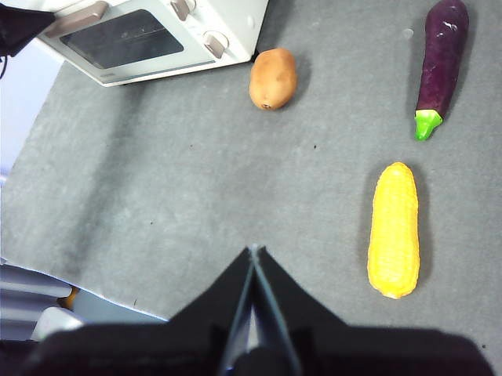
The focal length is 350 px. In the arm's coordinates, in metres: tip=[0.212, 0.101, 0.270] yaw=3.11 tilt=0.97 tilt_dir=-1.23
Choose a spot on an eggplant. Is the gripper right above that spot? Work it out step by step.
Eggplant: at (447, 23)
Going straight down, the gripper lands at: (382, 333)
Offset right in the picture ≈ 0.124 m
Offset up in the picture ≈ 0.293 m
Picture right, in the arm's axes = (cos(yaw), sin(yaw)) = (cos(3.11), sin(3.11)) = (-1.000, 0.032)
Picture up, in the arm's axes = (-sin(yaw), cos(yaw)) = (-0.032, -1.000)
Move = offset right · picture right + offset up · picture up = 0.124 · (-1.000, 0.032) + 0.293 · (-0.032, -1.000) = (-0.133, -0.289) m
Goal = tip + move = (0.212, 0.101) + (-0.133, -0.289) = (0.079, -0.188) m
Length of the move = √((-0.133)² + (-0.289)²) = 0.318 m
Lined up (within 0.02 m)? 0.318 ≥ 0.02, so no
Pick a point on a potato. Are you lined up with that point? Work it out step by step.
Potato: at (272, 84)
Going straight down, the gripper lands at: (382, 333)
Offset right in the picture ≈ -0.079 m
Offset up in the picture ≈ 0.295 m
Picture right, in the arm's axes = (cos(yaw), sin(yaw)) = (cos(3.11), sin(3.11)) = (-1.000, 0.032)
Picture up, in the arm's axes = (-sin(yaw), cos(yaw)) = (-0.032, -1.000)
Move = offset right · picture right + offset up · picture up = -0.079 · (-1.000, 0.032) + 0.295 · (-0.032, -1.000) = (0.070, -0.298) m
Goal = tip + move = (0.212, 0.101) + (0.070, -0.298) = (0.282, -0.197) m
Length of the move = √(0.070² + (-0.298)²) = 0.306 m
Lined up (within 0.02 m)? 0.306 ≥ 0.02, so no
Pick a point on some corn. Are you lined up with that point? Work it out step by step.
Corn: at (393, 252)
Going straight down, the gripper lands at: (382, 333)
Offset right in the picture ≈ 0.027 m
Offset up in the picture ≈ 0.062 m
Picture right, in the arm's axes = (cos(yaw), sin(yaw)) = (cos(3.11), sin(3.11)) = (-1.000, 0.032)
Picture up, in the arm's axes = (-sin(yaw), cos(yaw)) = (-0.032, -1.000)
Move = offset right · picture right + offset up · picture up = 0.027 · (-1.000, 0.032) + 0.062 · (-0.032, -1.000) = (-0.029, -0.061) m
Goal = tip + move = (0.212, 0.101) + (-0.029, -0.061) = (0.183, 0.040) m
Length of the move = √((-0.029)² + (-0.061)²) = 0.068 m
Lined up (within 0.02 m)? 0.068 ≥ 0.02, so no
